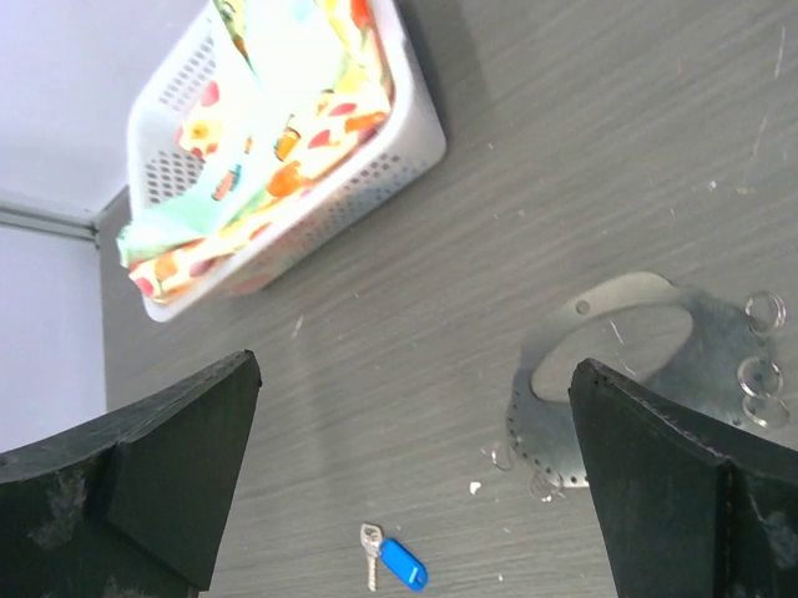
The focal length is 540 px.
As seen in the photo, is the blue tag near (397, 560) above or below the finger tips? The blue tag near (397, 560) appears below the finger tips in the photo.
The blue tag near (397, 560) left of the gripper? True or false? True.
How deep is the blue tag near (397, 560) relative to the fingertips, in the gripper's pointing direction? The blue tag near (397, 560): 3.6 cm.
